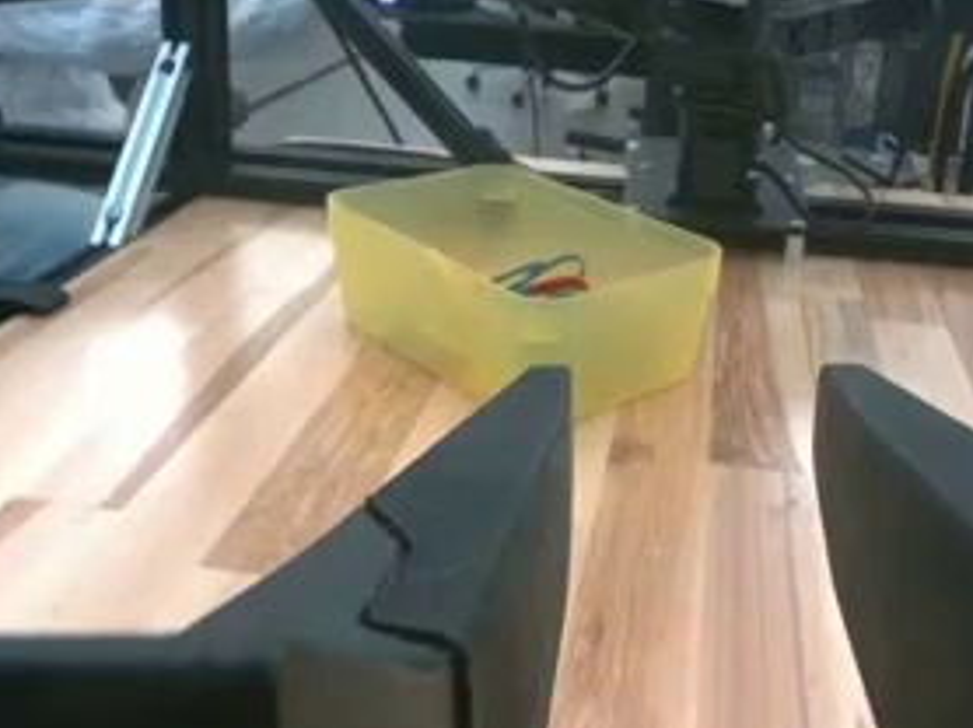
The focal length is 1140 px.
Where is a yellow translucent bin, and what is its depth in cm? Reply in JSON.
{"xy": [481, 208], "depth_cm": 67.4}
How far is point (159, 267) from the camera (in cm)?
66.5
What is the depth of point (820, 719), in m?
0.348
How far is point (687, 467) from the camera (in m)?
0.488
